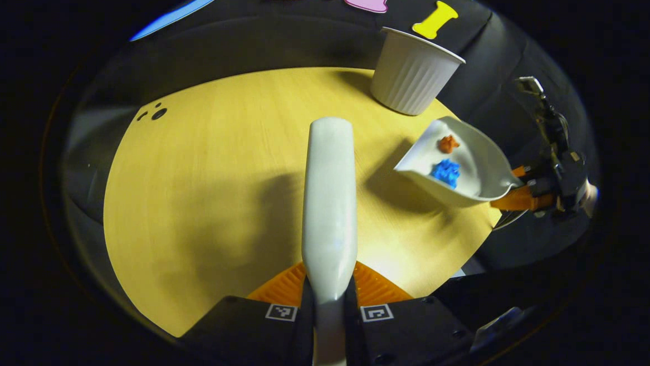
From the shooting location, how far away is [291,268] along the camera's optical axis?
4.87 inches

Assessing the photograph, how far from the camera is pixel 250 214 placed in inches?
6.99

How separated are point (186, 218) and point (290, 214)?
0.129m

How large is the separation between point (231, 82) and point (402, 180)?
39.9 centimetres

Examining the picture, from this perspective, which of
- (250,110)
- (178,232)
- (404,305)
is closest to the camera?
(404,305)

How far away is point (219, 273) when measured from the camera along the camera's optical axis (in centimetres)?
14.0

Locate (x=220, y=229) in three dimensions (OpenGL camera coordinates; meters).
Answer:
(-0.113, -0.058, -0.163)

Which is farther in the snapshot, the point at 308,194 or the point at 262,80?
the point at 262,80

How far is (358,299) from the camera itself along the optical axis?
0.276 ft

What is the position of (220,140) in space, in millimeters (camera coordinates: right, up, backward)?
(-148, 68, -214)

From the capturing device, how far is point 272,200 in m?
0.189

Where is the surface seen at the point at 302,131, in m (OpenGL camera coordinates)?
(-0.032, 0.083, -0.243)

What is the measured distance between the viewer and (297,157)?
22.1 centimetres

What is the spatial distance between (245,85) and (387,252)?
0.405 m

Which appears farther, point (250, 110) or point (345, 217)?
point (250, 110)

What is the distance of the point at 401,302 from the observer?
0.069m

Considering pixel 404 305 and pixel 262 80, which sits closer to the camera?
pixel 404 305

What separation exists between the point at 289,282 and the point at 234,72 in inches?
18.31

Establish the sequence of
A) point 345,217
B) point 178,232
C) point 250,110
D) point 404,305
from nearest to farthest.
point 404,305 → point 345,217 → point 178,232 → point 250,110

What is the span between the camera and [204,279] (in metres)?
0.132

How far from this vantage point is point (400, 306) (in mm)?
65

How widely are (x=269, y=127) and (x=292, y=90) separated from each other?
0.121 m

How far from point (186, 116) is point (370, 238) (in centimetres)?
36.1
